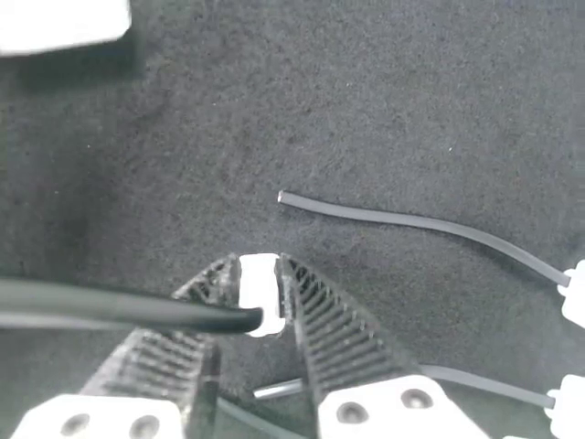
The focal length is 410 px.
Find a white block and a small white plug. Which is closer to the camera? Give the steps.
White block: pixel (63, 25), depth ≈ 15.3 cm
Small white plug: pixel (259, 294), depth ≈ 11.8 cm
Comparison: 11.8 < 15.3
Closer to the camera: small white plug
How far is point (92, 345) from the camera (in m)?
0.15
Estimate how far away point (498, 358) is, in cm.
17.5
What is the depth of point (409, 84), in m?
0.17
